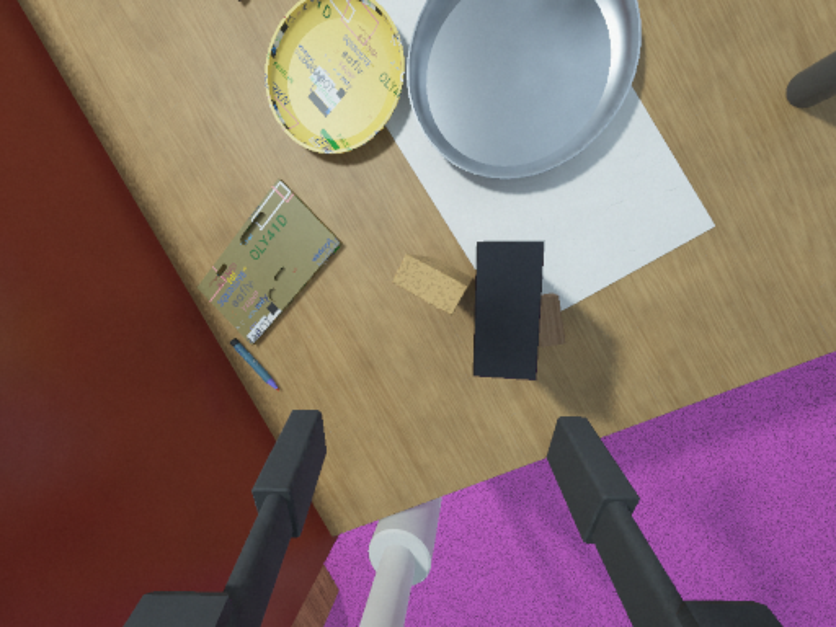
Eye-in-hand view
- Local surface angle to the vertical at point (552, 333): 90 degrees
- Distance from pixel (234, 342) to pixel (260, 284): 95 millimeters
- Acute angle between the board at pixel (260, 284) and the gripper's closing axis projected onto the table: 47 degrees
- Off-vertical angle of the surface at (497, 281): 90 degrees
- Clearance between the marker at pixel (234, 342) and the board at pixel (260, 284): 14 millimeters
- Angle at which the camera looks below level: 76 degrees
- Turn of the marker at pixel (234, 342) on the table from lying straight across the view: 46 degrees
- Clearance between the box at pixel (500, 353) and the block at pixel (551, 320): 18 millimeters
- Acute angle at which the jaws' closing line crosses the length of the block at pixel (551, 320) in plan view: 77 degrees
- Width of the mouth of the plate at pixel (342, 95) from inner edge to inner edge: 162 millimeters
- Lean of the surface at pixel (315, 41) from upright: 90 degrees
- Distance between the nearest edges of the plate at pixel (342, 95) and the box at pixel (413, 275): 152 millimeters
